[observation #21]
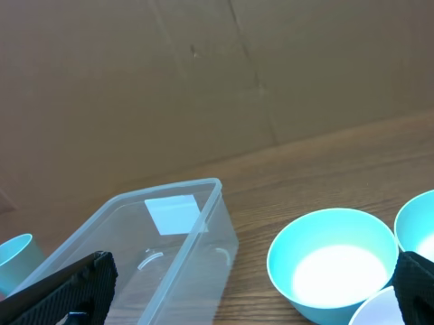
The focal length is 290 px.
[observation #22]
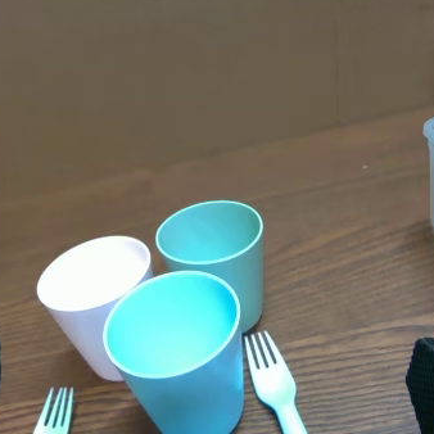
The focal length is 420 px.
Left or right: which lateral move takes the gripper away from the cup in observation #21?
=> Left.
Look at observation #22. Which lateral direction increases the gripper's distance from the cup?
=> Right.
